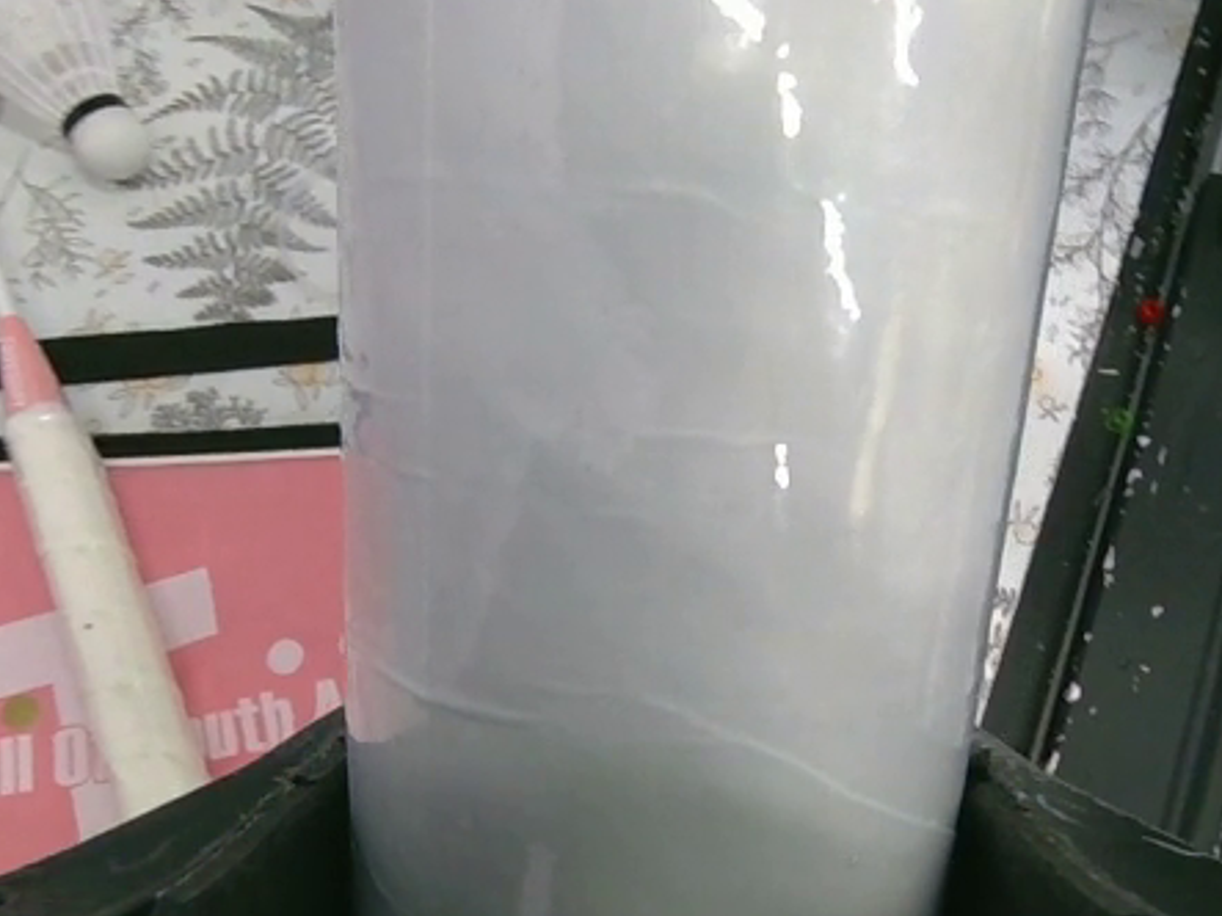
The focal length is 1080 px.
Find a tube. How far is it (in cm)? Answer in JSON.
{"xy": [702, 172], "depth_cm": 7.1}
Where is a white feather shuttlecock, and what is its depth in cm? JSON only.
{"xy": [9, 15], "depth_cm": 43.6}
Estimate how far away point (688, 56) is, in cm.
6.9
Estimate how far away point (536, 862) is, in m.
0.09
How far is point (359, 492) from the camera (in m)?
0.09
